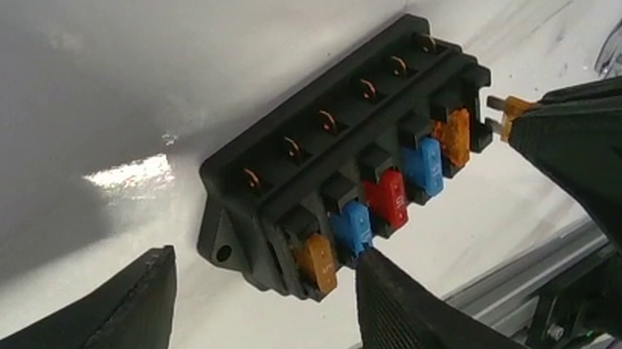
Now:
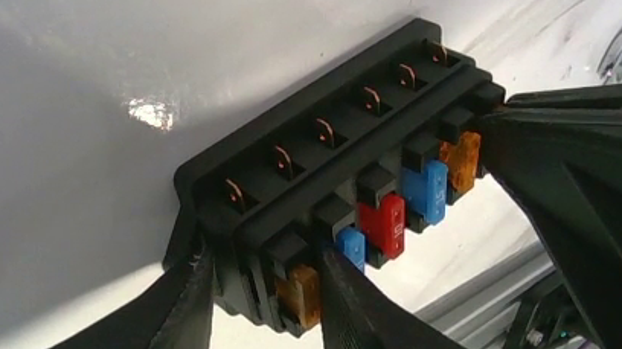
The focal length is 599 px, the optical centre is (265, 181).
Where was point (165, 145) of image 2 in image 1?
[188, 145]
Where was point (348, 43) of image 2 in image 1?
[350, 47]
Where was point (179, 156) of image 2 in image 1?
[202, 153]
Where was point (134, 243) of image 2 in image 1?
[168, 229]
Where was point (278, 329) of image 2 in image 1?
[301, 297]
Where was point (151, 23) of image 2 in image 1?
[177, 32]
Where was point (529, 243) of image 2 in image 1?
[542, 240]
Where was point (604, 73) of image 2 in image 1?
[601, 71]
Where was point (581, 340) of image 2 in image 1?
[609, 338]
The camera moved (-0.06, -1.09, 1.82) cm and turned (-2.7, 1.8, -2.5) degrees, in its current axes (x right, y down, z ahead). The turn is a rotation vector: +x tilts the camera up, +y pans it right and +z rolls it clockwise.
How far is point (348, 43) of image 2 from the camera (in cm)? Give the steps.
In image 1: (350, 47)
Lens distortion: small
Without the rotation = (350, 47) rotated by (2.7, -1.8, 2.5) degrees = (338, 21)
Parallax in y = 21 − 43 = -22 px
Pixels from centre = 21 − 181 = -160 px
Depth = (focal length × move down − pixels from centre × move ahead) ÷ parallax = (599 × (-1.09) − (-160) × 1.82) ÷ (-22) = (-652.91 − (-291.2)) ÷ (-22) = -361.71 ÷ (-22) = 16.4 cm
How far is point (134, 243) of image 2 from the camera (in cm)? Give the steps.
In image 1: (168, 229)
Lens distortion: small
Without the rotation = (168, 229) rotated by (2.7, -1.8, 2.5) degrees = (147, 196)
Parallax in y = 196 − 243 = -47 px
Pixels from centre = 196 − 181 = 15 px
Depth = (focal length × move down − pixels from centre × move ahead) ÷ parallax = (599 × (-1.09) − 15 × 1.82) ÷ (-47) = (-652.91 − 27.3) ÷ (-47) = -680.21 ÷ (-47) = 14.5 cm
